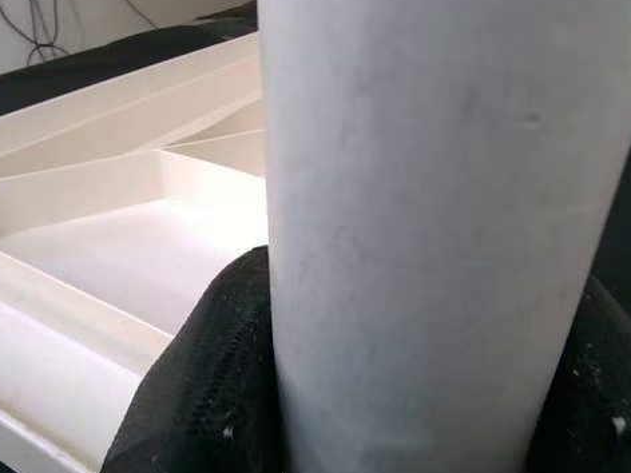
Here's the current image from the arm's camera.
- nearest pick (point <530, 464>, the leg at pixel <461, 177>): The leg at pixel <461, 177>.
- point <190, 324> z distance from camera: 3 in.
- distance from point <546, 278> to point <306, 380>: 1 in.
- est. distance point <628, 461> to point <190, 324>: 2 in.
